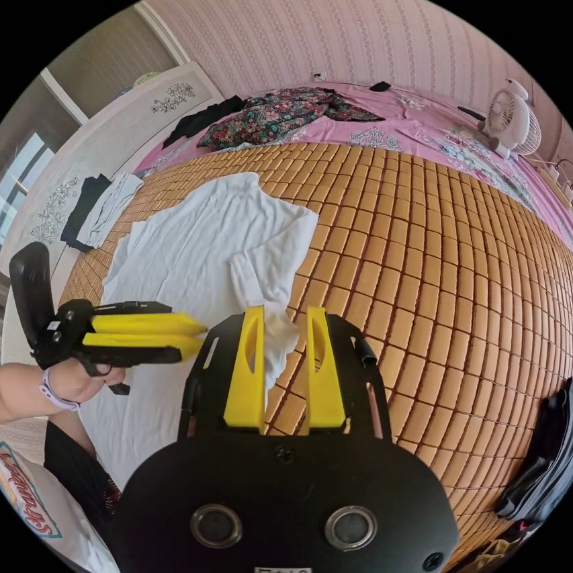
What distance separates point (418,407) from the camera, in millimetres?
Close to 119 millimetres.

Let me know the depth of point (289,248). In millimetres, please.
Close to 218 millimetres.

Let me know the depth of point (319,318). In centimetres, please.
That's 10.0 centimetres.

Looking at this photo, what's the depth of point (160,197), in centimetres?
I'd estimate 42.8 centimetres.

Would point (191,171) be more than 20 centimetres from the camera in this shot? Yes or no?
Yes.

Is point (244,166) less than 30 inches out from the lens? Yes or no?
Yes.

